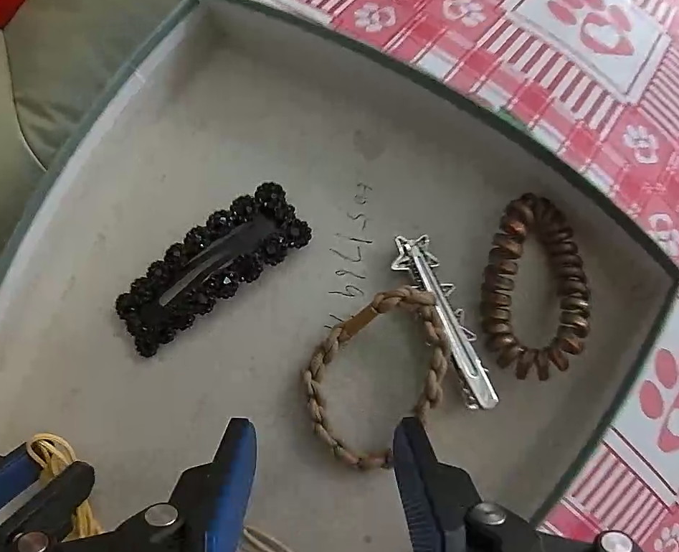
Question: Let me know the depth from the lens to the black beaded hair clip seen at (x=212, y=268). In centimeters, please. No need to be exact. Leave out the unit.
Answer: 15

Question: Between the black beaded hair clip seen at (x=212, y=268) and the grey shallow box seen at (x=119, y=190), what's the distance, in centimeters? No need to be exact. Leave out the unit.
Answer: 6

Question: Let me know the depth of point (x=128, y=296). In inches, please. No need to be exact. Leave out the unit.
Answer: 6

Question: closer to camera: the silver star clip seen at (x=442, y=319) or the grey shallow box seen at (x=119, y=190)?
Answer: silver star clip

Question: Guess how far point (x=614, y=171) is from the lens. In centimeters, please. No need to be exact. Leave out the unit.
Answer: 16

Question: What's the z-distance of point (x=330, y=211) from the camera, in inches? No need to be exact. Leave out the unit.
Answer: 6

